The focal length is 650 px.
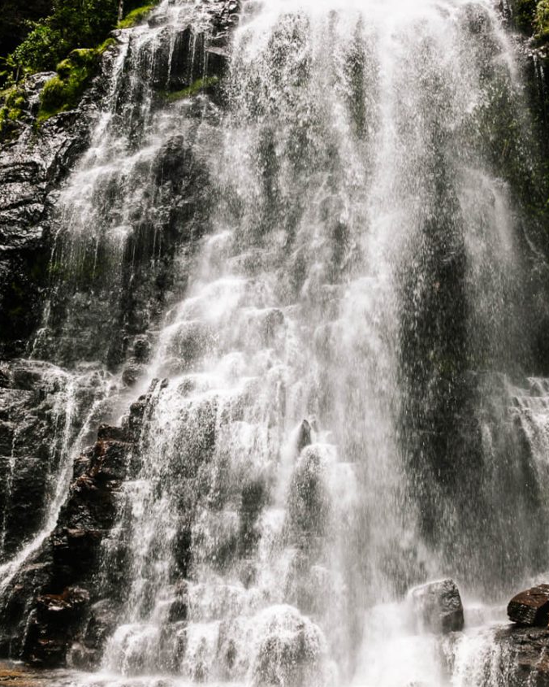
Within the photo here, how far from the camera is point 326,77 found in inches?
681

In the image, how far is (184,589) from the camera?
30.6 feet

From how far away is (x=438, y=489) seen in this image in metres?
11.4

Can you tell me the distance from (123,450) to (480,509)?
6186mm

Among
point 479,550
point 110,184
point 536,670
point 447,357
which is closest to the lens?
point 536,670

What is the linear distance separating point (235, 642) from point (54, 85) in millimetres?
15548

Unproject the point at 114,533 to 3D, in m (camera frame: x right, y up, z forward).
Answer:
(-2.44, -2.89, 10.00)

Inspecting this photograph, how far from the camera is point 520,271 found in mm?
14131

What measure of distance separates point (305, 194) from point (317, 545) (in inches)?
350

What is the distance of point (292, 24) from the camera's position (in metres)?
18.3

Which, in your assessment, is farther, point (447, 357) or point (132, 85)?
point (132, 85)

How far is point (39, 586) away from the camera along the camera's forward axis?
9.89m

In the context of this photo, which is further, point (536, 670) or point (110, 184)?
point (110, 184)

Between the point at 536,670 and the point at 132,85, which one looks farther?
the point at 132,85

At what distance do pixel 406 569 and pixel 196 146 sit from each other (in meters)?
11.4

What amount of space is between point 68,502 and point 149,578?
69.8 inches

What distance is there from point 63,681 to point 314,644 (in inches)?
120

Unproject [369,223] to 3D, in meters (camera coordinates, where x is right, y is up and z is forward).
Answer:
(2.19, 2.78, 14.81)

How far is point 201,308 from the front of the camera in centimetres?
1441

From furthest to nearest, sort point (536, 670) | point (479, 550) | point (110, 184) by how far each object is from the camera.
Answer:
point (110, 184), point (479, 550), point (536, 670)

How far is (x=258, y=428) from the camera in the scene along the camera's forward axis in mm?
11180

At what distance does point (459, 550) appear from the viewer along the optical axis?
35.5 ft

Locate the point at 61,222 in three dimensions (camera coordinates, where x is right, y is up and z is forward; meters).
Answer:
(-5.06, 2.88, 15.50)
